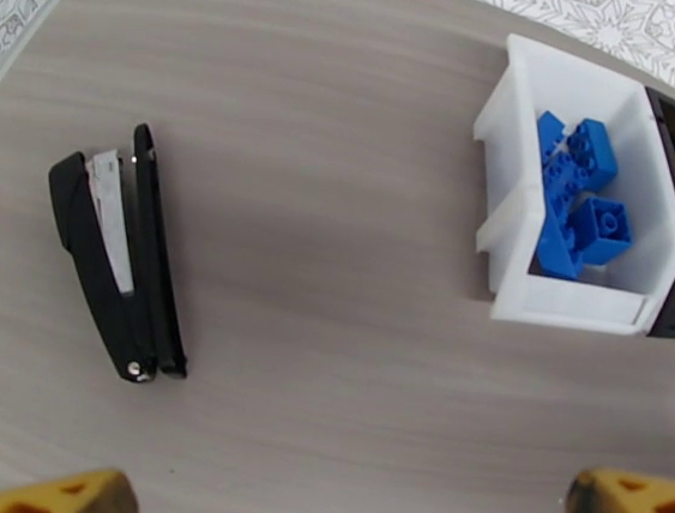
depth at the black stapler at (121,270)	25.1 centimeters.
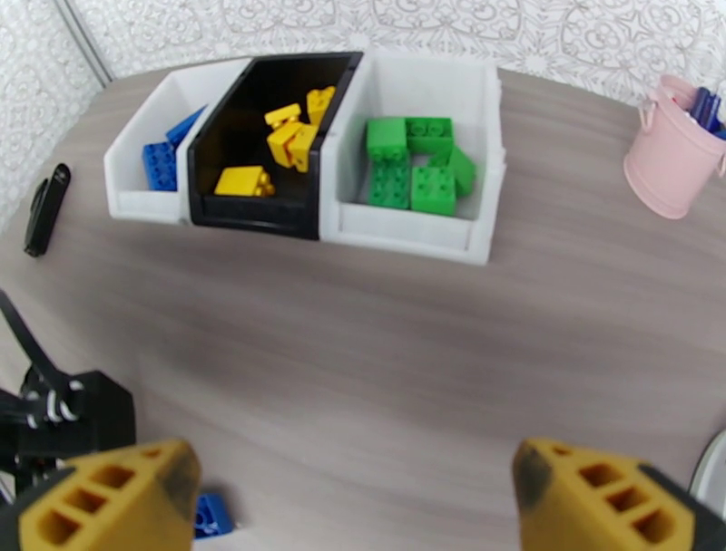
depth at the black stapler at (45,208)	38.0 centimeters.
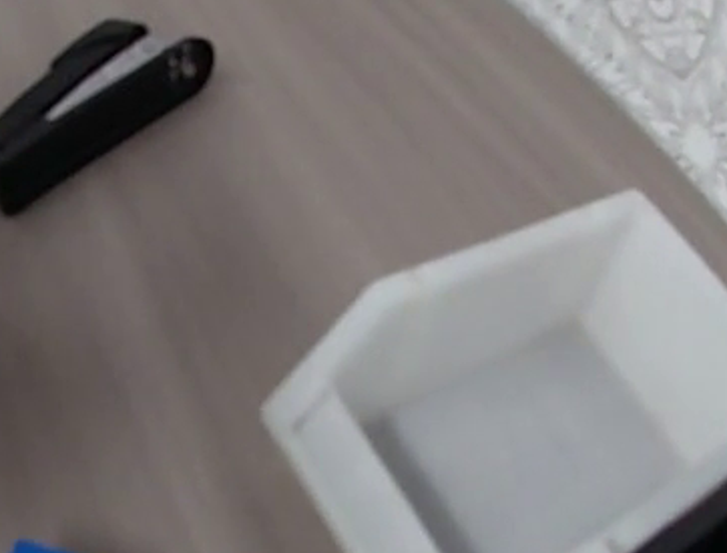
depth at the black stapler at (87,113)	40.0 centimeters.
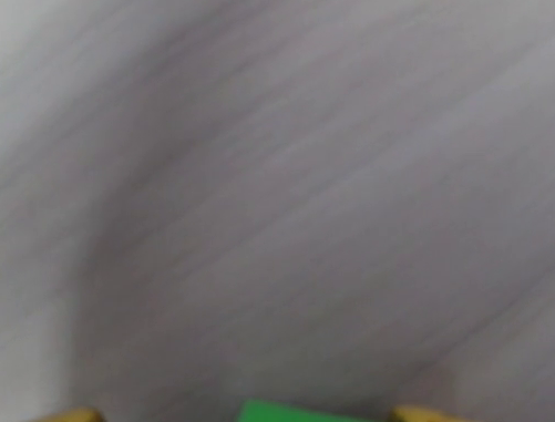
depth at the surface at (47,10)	10.3 centimeters.
